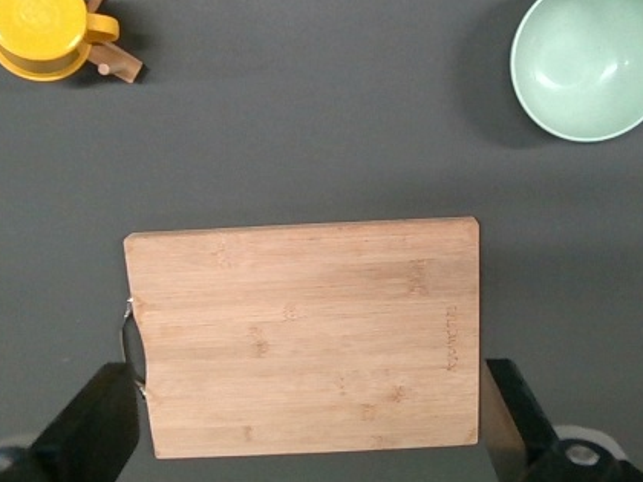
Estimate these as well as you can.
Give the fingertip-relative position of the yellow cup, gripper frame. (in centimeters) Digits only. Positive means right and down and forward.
-21.1, -14.3, 27.1
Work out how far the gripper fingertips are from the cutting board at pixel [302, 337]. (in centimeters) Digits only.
42.3
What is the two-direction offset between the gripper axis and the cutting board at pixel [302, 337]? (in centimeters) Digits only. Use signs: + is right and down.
-3.6, 13.1
